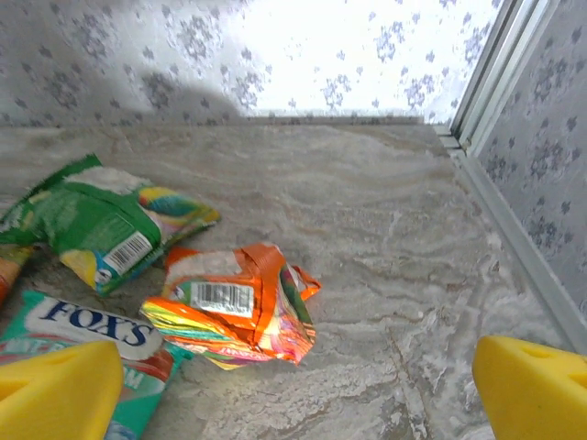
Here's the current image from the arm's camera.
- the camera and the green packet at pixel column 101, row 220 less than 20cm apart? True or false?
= False
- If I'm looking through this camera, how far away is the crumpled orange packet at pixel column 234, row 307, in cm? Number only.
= 20.0
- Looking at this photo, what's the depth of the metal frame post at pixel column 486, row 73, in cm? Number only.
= 45.6
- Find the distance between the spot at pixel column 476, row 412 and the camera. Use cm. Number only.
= 24.6
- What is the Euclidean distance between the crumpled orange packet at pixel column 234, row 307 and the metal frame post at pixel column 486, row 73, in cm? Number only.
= 44.8
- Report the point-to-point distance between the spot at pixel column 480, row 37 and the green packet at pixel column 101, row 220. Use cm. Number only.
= 47.1
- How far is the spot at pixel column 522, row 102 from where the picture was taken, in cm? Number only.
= 43.2
